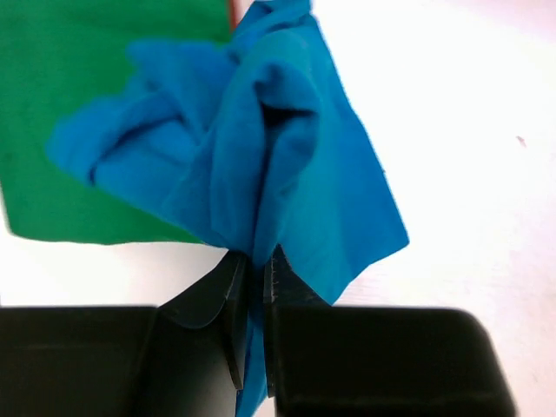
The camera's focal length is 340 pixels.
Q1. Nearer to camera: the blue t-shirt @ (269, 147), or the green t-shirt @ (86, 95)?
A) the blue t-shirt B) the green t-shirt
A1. A

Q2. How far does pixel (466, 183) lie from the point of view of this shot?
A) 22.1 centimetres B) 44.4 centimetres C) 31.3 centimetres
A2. C

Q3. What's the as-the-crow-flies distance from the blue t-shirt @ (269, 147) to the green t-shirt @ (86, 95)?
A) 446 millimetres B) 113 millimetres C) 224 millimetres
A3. C

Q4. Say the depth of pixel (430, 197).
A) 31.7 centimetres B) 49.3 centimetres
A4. A

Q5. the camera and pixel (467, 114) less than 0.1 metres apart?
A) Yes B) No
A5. B

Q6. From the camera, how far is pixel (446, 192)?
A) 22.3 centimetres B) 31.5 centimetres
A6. B

